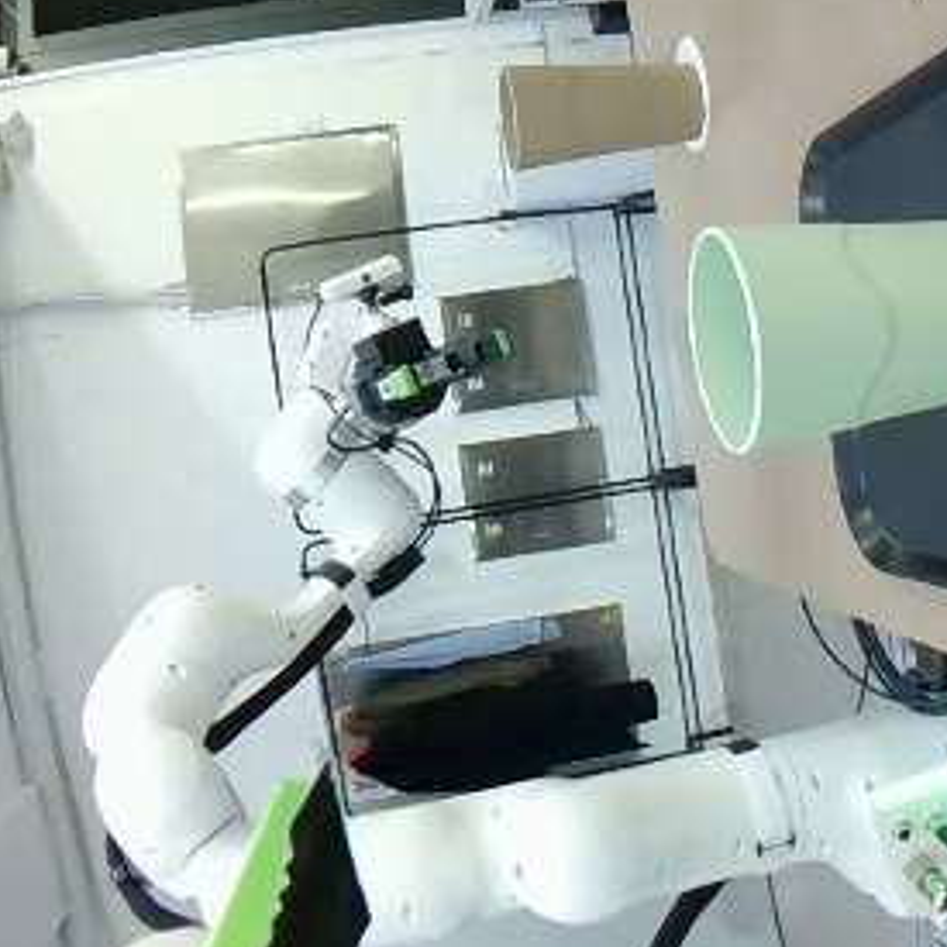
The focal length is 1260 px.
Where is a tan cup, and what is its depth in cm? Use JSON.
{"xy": [566, 115], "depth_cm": 95.3}
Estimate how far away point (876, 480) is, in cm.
75.2
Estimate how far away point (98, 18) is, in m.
4.124
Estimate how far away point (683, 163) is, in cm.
107.0
